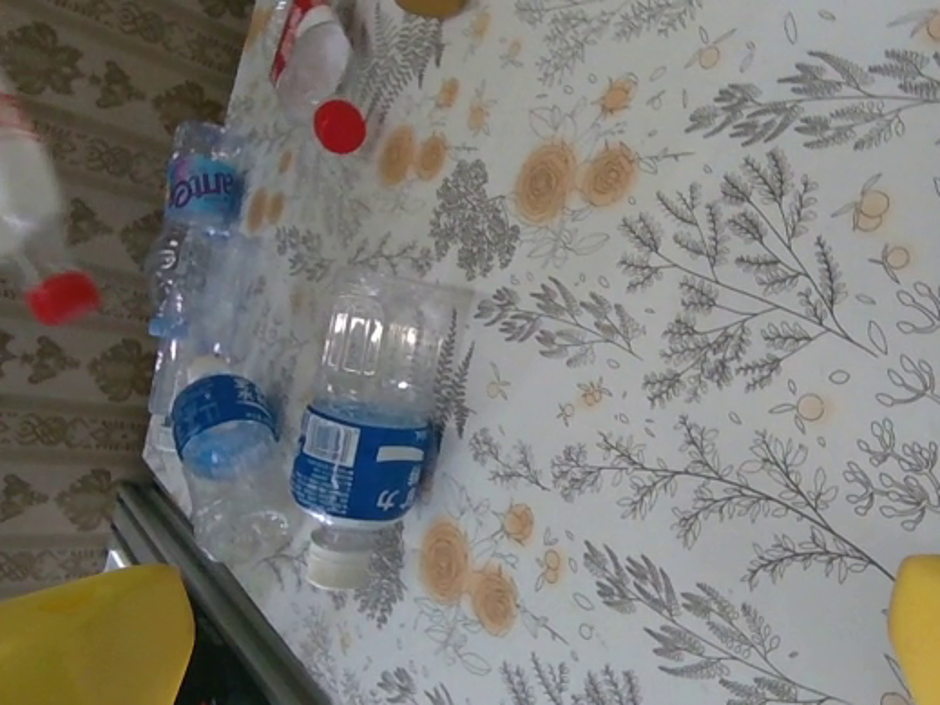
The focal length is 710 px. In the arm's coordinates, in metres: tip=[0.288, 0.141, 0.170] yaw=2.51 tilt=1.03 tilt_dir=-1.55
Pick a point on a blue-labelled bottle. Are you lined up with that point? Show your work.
Blue-labelled bottle: pixel (368, 435)
Spot straight below the gripper: (931, 563)
Error right in the image ≈ -0.222 m
Error up in the image ≈ 0.060 m
Image right, in the arm's axes = (cos(yaw), sin(yaw)) = (cos(2.51), sin(2.51)) = (-0.807, 0.590)
Image up, in the arm's axes = (-sin(yaw), cos(yaw)) = (-0.590, -0.807)
Move = error right · image right + error up · image up = -0.222 · (-0.807, 0.590) + 0.060 · (-0.590, -0.807) = (0.144, -0.179) m
Target = tip + move = (0.288, 0.141) + (0.144, -0.179) = (0.432, -0.038) m
Distance to move = √(0.144² + (-0.179)²) = 0.230 m
Lined up (within 0.02 m)? 0.230 ≥ 0.02, so no
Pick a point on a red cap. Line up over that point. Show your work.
Red cap: pixel (339, 125)
Spot straight below the gripper: (931, 563)
Error right in the image ≈ -0.293 m
Error up in the image ≈ 0.269 m
Image right, in the arm's axes = (cos(yaw), sin(yaw)) = (cos(2.51), sin(2.51)) = (-0.807, 0.590)
Image up, in the arm's axes = (-sin(yaw), cos(yaw)) = (-0.590, -0.807)
Move = error right · image right + error up · image up = -0.293 · (-0.807, 0.590) + 0.269 · (-0.590, -0.807) = (0.078, -0.390) m
Target = tip + move = (0.288, 0.141) + (0.078, -0.390) = (0.366, -0.249) m
Distance to move = √(0.078² + (-0.390)²) = 0.398 m
Lined up before the move (within 0.02 m)? 0.398 ≥ 0.02, so no
